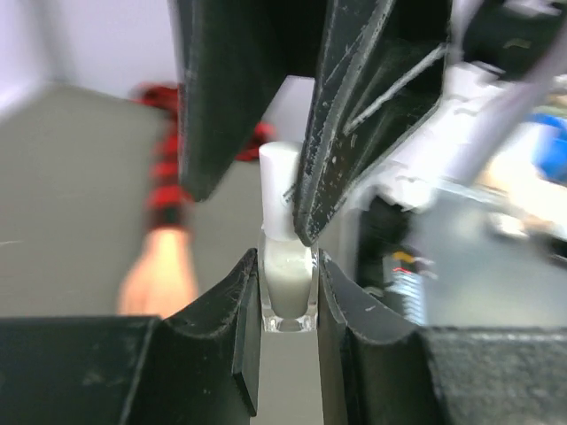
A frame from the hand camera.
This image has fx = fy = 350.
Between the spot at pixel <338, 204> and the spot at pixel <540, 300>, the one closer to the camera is the spot at pixel <338, 204>.
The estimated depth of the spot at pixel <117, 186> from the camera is 61 cm.
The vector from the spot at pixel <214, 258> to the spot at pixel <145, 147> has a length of 31 cm.
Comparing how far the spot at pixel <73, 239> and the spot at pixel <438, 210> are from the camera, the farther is the spot at pixel <438, 210>.
